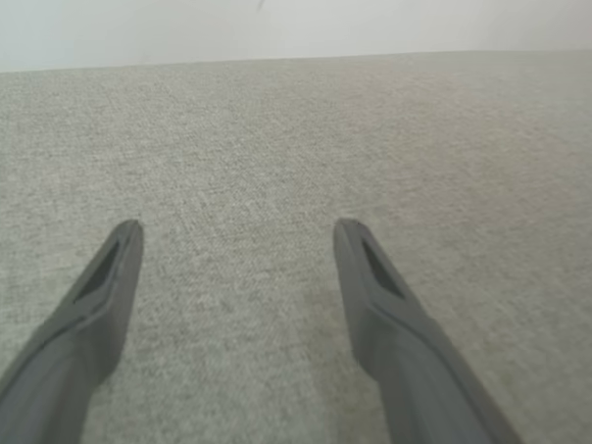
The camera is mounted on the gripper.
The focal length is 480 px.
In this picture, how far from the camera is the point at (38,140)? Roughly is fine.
0.21 meters
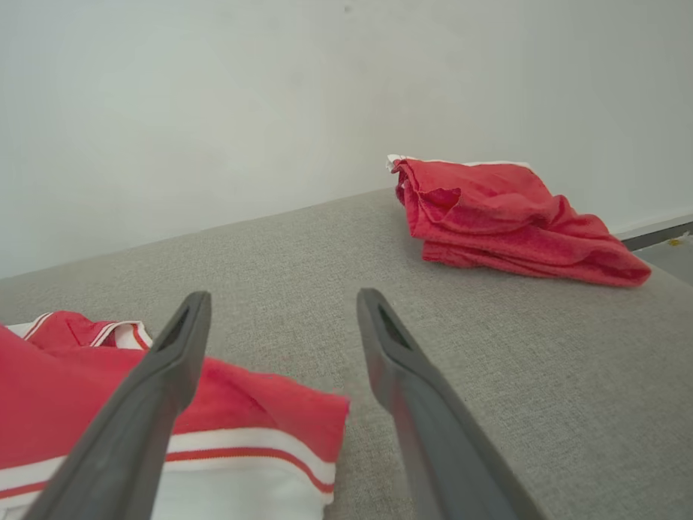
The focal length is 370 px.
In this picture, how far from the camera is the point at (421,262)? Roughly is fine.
0.31 meters
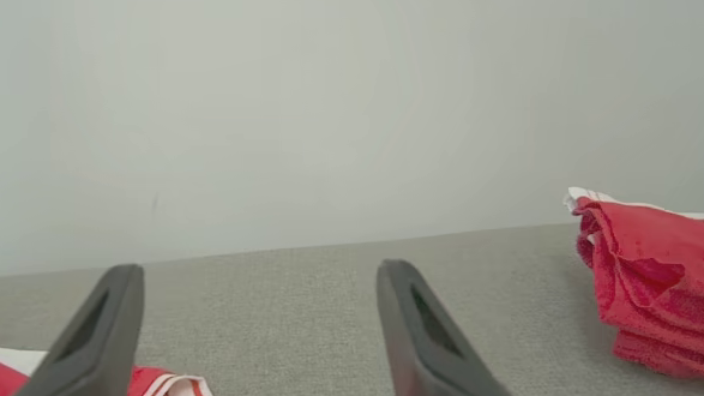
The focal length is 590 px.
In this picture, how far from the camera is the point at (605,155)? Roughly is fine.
0.66 meters
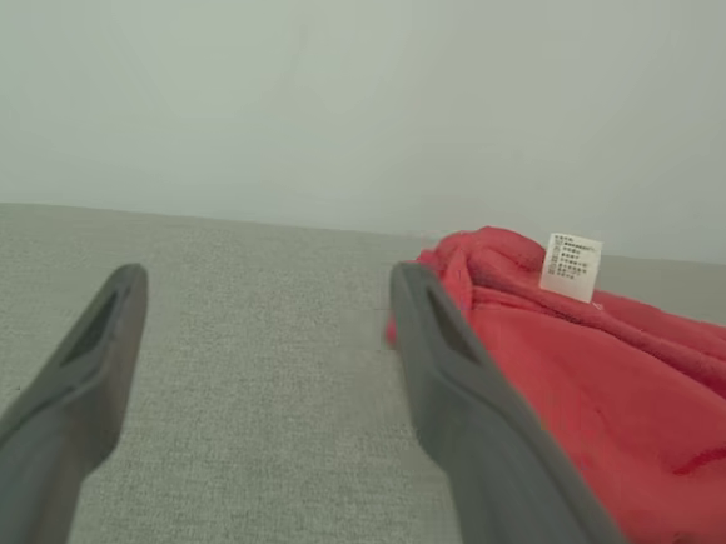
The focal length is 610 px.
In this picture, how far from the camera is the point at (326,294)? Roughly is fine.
0.37 meters
